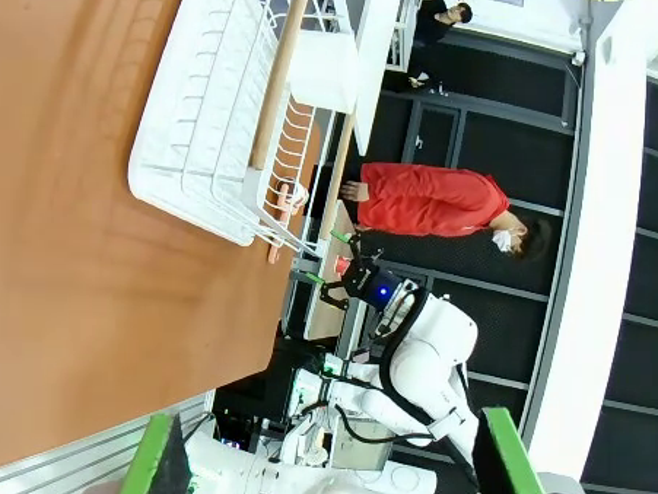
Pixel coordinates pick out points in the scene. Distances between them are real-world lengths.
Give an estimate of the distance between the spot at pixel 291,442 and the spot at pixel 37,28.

1.9 m

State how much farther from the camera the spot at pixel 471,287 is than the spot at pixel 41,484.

Close to 3.1 m.

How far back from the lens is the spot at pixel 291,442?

Close to 2.0 m.

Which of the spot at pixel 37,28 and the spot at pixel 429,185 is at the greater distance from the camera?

The spot at pixel 429,185 is deeper.

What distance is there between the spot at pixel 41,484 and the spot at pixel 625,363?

Around 3.8 m.

